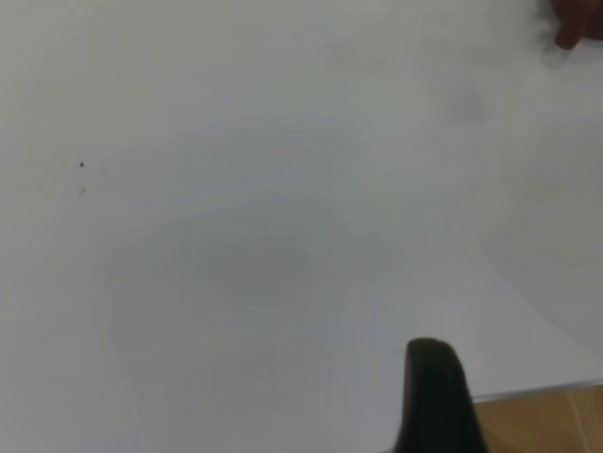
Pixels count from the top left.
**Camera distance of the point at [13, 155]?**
544 millimetres

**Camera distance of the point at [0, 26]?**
593 millimetres

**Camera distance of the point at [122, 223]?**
521 millimetres

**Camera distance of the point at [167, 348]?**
484 millimetres

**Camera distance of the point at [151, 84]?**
570 millimetres

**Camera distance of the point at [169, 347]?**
485 millimetres

